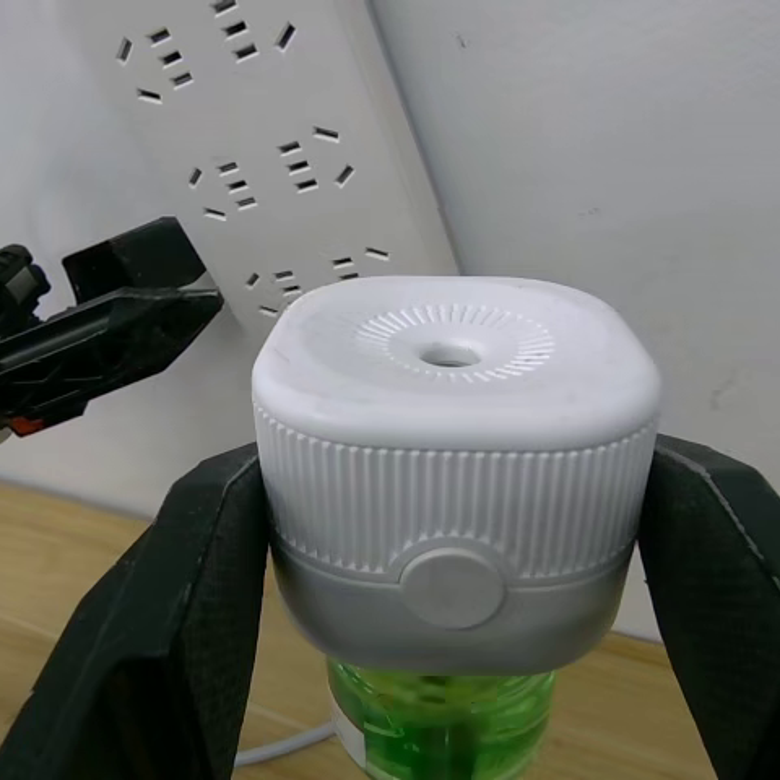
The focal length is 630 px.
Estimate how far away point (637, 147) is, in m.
0.193
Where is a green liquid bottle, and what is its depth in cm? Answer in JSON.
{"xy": [433, 719], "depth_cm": 9.6}
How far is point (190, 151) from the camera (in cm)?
21.0
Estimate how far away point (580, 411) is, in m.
0.074
